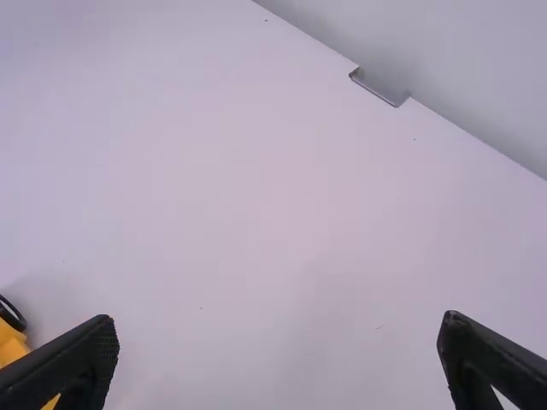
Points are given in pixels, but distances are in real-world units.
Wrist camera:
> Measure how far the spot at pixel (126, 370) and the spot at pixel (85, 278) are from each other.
I get 6.2 cm.
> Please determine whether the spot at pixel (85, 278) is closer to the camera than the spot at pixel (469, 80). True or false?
True
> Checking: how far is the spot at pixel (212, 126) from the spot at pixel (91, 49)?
Around 15.0 cm, point to point.
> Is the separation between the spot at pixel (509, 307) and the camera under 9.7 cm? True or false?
False
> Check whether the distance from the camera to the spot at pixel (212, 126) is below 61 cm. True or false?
True
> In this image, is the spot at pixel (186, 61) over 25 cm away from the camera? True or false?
True
